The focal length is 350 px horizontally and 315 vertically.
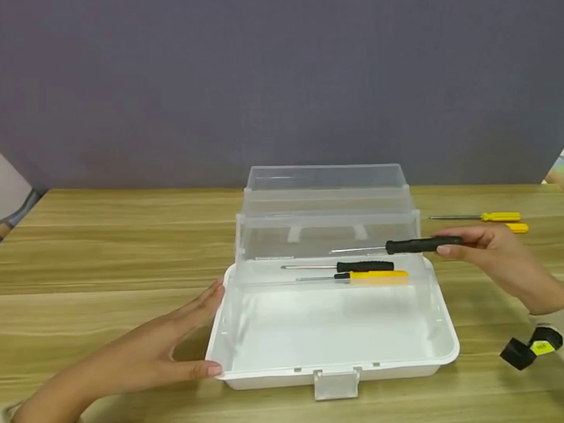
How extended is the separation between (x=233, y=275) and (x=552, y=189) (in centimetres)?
63.8

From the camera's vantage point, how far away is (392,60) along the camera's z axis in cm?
45.1

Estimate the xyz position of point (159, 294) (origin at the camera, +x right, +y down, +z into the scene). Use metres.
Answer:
(-0.165, 0.127, 0.537)

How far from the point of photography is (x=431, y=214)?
0.594 m

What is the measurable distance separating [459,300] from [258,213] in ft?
1.067

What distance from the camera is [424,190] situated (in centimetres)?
63.4

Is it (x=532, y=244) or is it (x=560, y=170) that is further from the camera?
(x=560, y=170)

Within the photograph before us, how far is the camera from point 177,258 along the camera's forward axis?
1.890ft

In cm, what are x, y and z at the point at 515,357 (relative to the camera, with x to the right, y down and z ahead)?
(24.1, 16.9, 33.3)

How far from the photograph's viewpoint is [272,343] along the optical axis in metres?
0.452

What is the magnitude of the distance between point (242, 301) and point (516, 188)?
56.4 cm

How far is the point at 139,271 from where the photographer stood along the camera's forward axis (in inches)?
22.29

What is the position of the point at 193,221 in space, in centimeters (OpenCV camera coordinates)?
(-14.8, 1.7, 64.2)

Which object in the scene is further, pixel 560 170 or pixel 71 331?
pixel 560 170

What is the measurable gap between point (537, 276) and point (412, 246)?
0.428 ft

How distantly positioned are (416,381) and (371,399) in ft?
0.188

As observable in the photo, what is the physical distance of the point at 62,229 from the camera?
64.8 centimetres

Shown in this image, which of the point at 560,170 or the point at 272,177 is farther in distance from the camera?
the point at 560,170

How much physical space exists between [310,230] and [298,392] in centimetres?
26.0

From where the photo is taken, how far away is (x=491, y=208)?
1.948 feet

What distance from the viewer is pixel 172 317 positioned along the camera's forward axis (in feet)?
1.297
